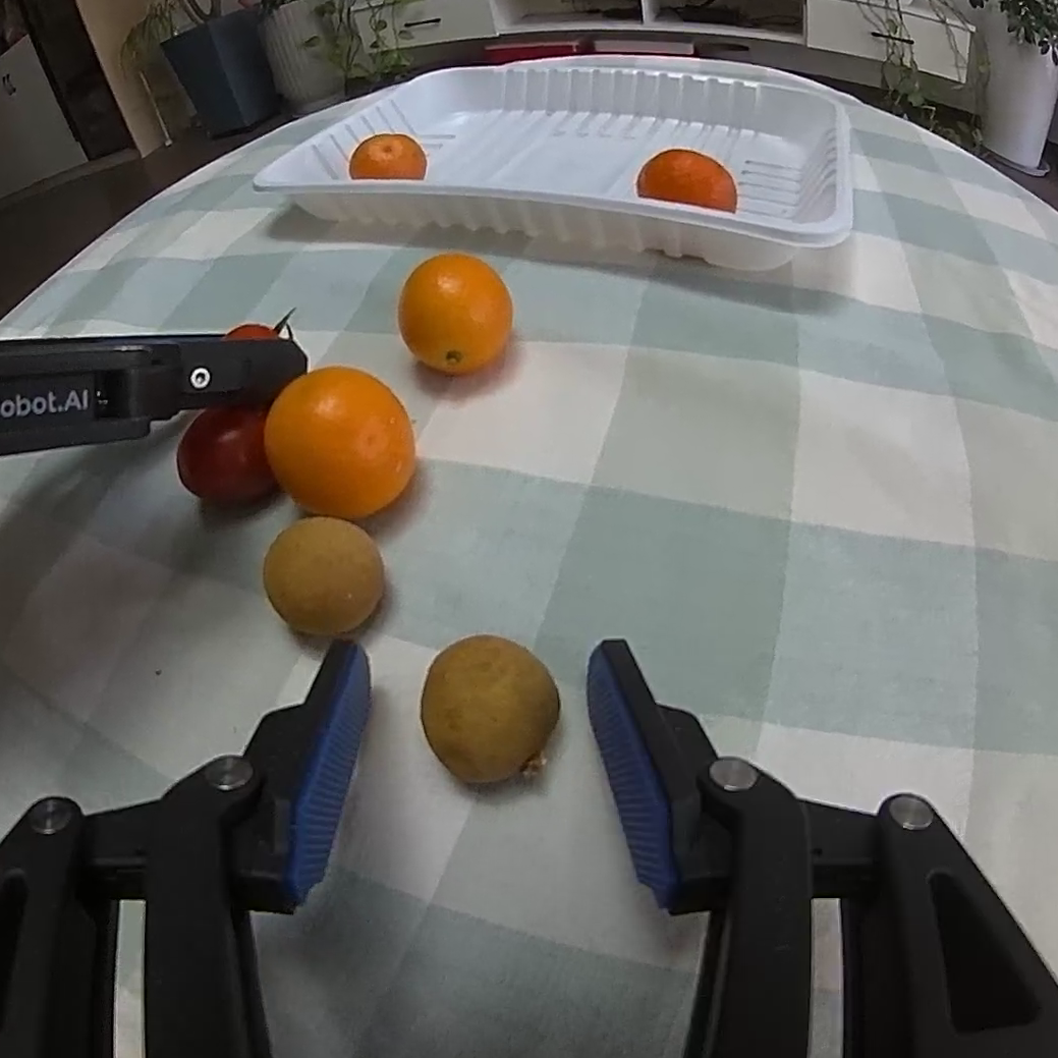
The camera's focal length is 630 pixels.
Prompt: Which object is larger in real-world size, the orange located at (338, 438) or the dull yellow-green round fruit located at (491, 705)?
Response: the orange

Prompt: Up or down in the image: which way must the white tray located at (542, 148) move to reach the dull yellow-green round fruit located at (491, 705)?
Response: down

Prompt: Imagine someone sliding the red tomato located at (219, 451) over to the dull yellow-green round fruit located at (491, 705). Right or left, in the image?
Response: right

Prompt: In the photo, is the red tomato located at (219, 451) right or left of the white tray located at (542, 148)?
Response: left

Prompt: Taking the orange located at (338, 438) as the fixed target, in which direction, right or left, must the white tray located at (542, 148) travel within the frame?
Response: left

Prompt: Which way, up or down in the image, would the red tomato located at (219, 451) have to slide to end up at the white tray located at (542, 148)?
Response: up

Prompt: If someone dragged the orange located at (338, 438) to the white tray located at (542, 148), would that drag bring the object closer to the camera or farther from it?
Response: farther

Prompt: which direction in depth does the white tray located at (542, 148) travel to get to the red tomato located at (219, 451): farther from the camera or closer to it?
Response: closer

